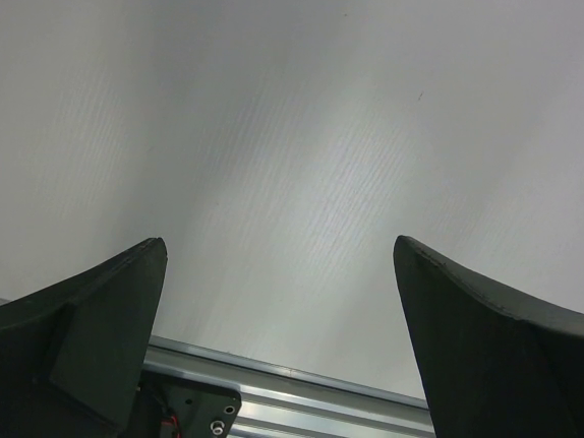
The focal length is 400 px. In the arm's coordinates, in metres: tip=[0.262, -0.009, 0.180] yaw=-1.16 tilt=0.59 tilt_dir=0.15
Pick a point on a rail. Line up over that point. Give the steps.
Rail: pixel (291, 382)
Spot straight below the gripper: (244, 157)
Gap right in the image ≈ 0.040 m
Gap up in the image ≈ -0.230 m
Image right, in the arm's axes = (cos(yaw), sin(yaw)) = (cos(-1.16), sin(-1.16)) = (0.399, -0.917)
Image up, in the arm's axes = (-sin(yaw), cos(yaw)) = (0.917, 0.399)
Move = gap right * image right + gap up * image up = 0.040 * (0.399, -0.917) + (-0.230) * (0.917, 0.399) = (-0.195, -0.128) m
Goal = tip + move = (0.262, -0.009) + (-0.195, -0.128) = (0.067, -0.137) m
Length of the move = sqrt((-0.195)^2 + (-0.128)^2) = 0.233 m
Already lined up (within 0.02 m)? 0.233 >= 0.02, so no
